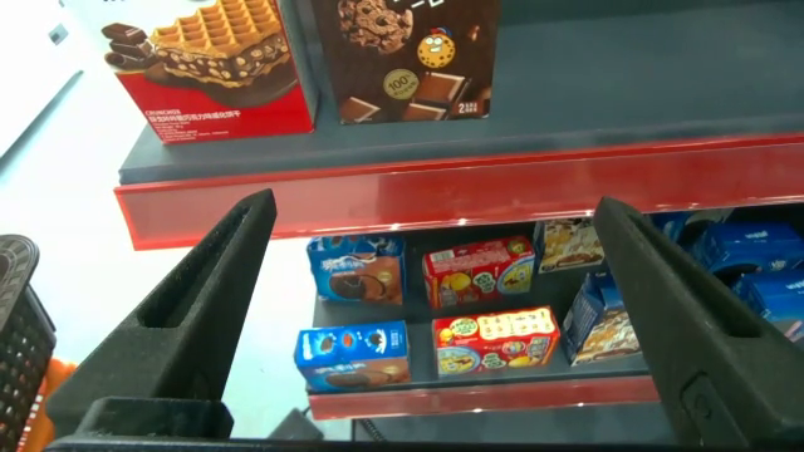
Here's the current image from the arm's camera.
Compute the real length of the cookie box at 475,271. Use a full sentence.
The actual length of the cookie box at 475,271 is close to 143 mm.

